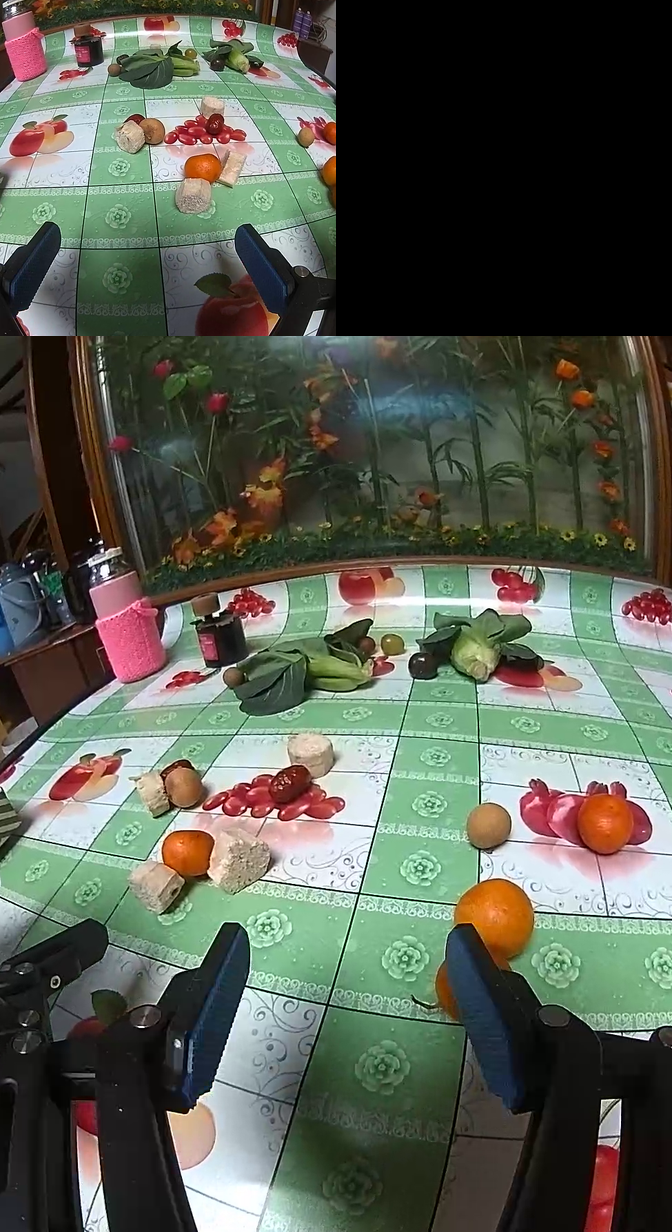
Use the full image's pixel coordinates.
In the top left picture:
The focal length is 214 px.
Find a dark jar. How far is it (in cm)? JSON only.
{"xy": [89, 50], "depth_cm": 36.1}
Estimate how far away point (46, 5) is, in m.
0.84
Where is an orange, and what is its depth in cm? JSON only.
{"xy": [202, 168], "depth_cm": 16.4}
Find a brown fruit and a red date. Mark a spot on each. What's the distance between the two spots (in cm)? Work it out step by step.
Brown fruit: at (152, 131), depth ≈ 20.5 cm
Red date: at (214, 123), depth ≈ 22.2 cm
Difference across the image ≈ 7.0 cm
Depth difference = 22.2 - 20.5 = 1.7 cm
Straight-line distance = √(difference across the image² + depth difference²) = √(7.0² + 1.7²) = 7.2 cm
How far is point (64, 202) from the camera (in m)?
0.17
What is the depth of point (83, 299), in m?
0.12
